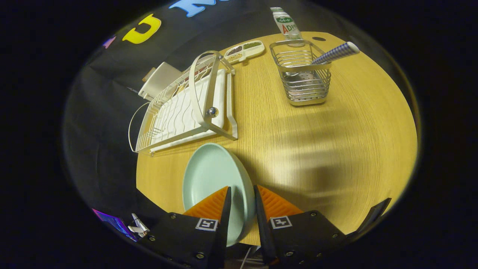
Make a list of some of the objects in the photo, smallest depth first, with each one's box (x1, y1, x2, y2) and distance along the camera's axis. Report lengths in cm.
- white dish rack: [128, 51, 238, 155]; 15.1 cm
- white divided tray: [225, 40, 265, 64]; 32.2 cm
- white divided tray: [150, 69, 226, 152]; 34.8 cm
- white plastic container: [138, 62, 182, 101]; 40.1 cm

